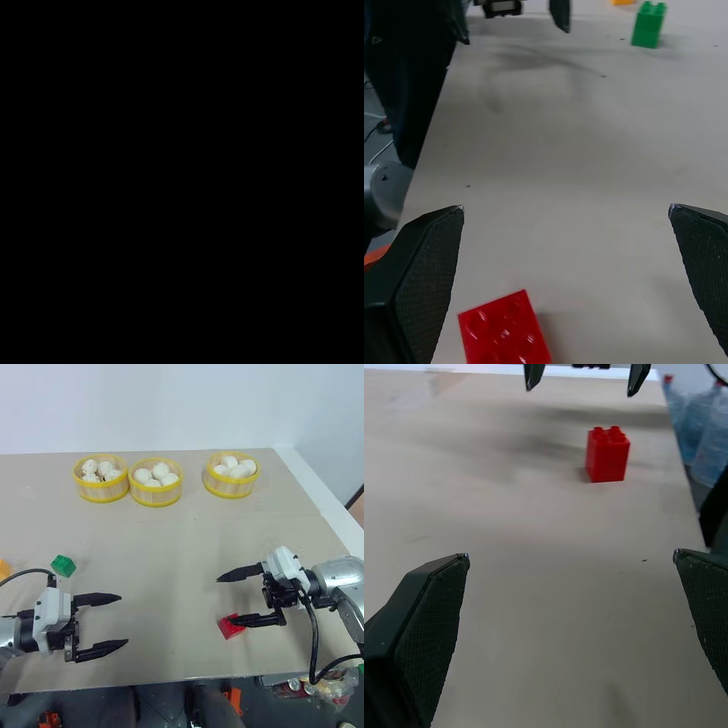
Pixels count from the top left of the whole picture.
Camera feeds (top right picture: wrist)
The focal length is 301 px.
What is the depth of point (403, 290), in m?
0.059
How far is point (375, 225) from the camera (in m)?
0.354
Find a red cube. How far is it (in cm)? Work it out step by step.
Location: (502, 328)
Endpoints: (464, 352), (539, 325)
Size in pixels = sqrt((539 - 464)^2 + (352 - 325)^2) = 80 px
Actual size ≈ 2.9 cm
Distance = focal length * actual size / size in pixels = 301 * 2.9 / 80 = 10.9 cm
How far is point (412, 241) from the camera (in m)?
0.070
